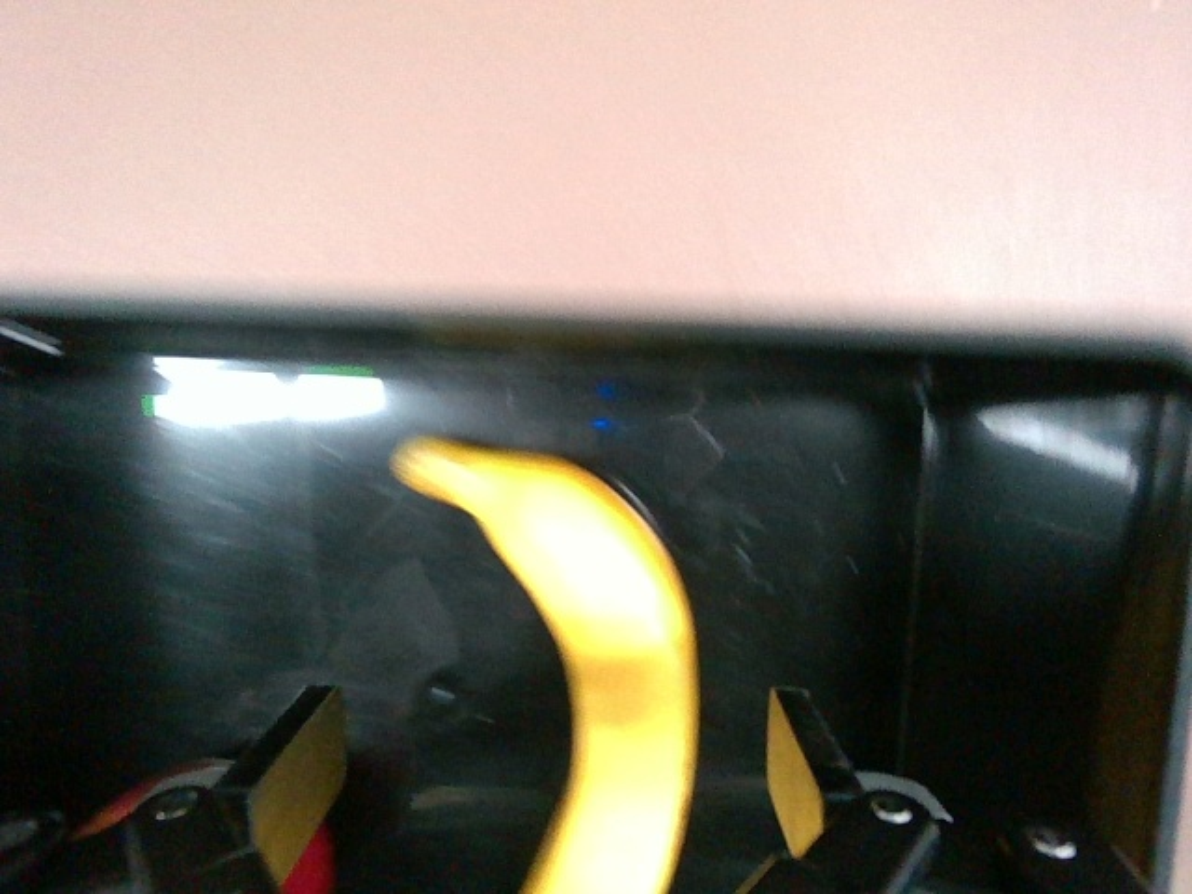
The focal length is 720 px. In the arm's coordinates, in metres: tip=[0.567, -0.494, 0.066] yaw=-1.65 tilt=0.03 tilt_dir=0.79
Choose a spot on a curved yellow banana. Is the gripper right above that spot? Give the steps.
Curved yellow banana: pixel (602, 582)
Where the gripper would land: (567, 676)
Offset right in the image ~ 0.010 m
Offset up in the image ~ 0.026 m
Image right, in the arm's axes = (cos(yaw), sin(yaw)) = (cos(-1.65), sin(-1.65)) = (-0.079, -0.997)
Image up, in the arm's axes = (-sin(yaw), cos(yaw)) = (0.997, -0.079)
Move = offset right * image right + offset up * image up = 0.010 * (-0.079, -0.997) + 0.026 * (0.997, -0.079) = (0.025, -0.012) m
Goal = tip + move = (0.567, -0.494) + (0.025, -0.012) = (0.592, -0.506) m
Distance to move = sqrt(0.025**2 + (-0.012)**2) = 0.028 m
Lined up (within 0.02 m)? 0.028 >= 0.02, so no
